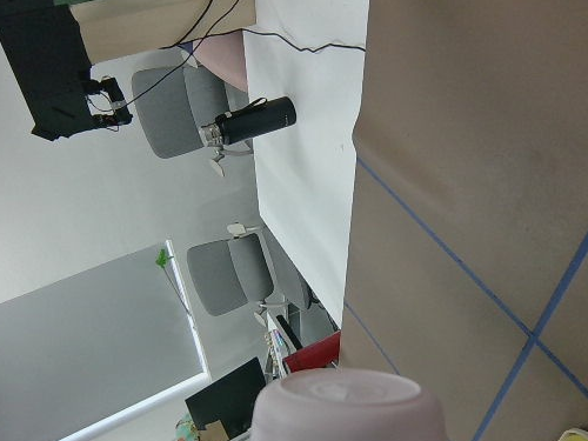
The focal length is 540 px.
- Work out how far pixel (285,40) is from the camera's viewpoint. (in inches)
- approximately 48.6 in
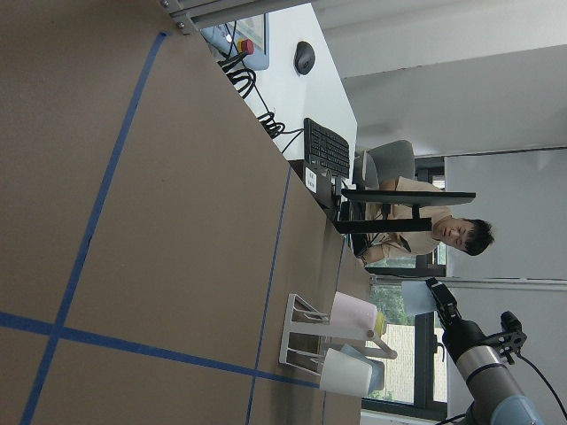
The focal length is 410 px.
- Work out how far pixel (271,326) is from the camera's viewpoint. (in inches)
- approximately 29.0 in
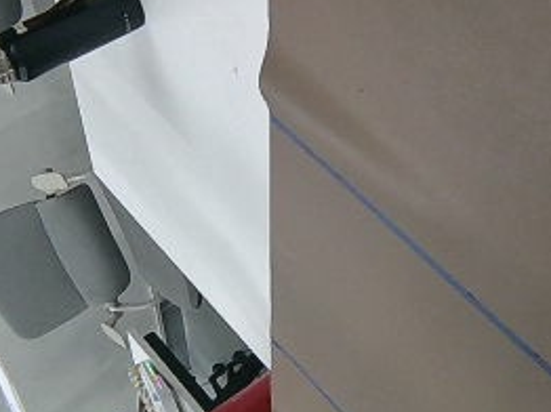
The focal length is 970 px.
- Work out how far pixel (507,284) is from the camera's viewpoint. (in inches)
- approximately 28.6 in
